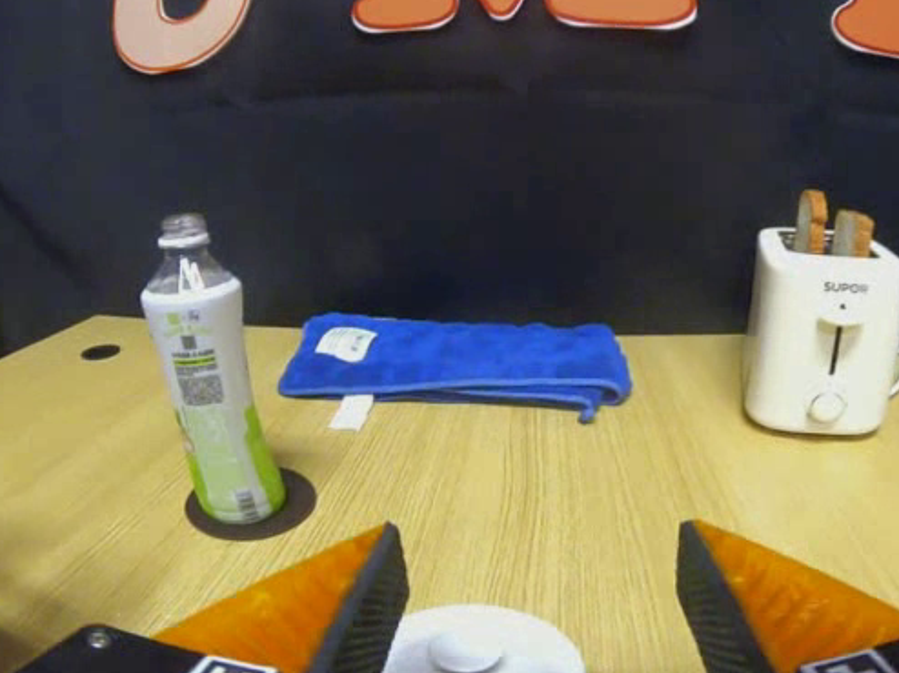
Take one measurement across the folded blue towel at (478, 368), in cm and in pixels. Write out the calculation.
Actual span ~ 32.6 cm
Edges: (289, 359), (631, 376)
Span in pixels = sqrt((631 - 289)**2 + (376 - 359)**2) = 342 px
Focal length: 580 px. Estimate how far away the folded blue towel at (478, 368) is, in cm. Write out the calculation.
Distance = focal length * actual span / span in pixels = 580 * 32.6 / 342 = 55.3 cm
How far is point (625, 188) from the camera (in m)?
0.612
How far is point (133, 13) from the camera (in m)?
0.545
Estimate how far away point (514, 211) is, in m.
0.628
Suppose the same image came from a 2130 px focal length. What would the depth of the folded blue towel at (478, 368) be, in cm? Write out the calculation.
Distance = focal length * actual span / span in pixels = 2130 * 32.6 / 342 = 203.0 cm
